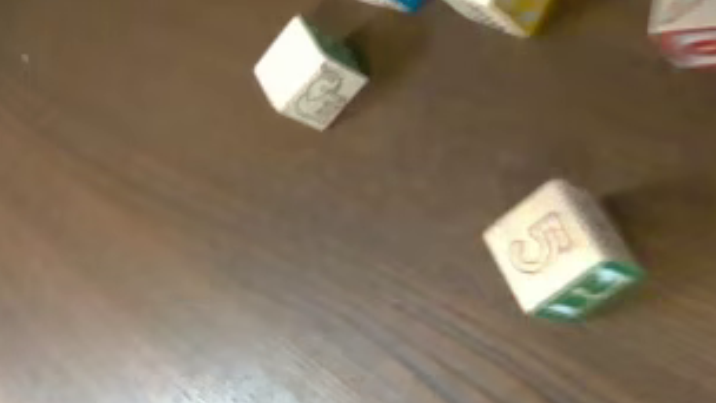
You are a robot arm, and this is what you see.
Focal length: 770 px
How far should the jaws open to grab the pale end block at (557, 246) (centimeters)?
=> Around 3.5 cm.
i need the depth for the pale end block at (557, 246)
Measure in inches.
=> Around 8.9 in.
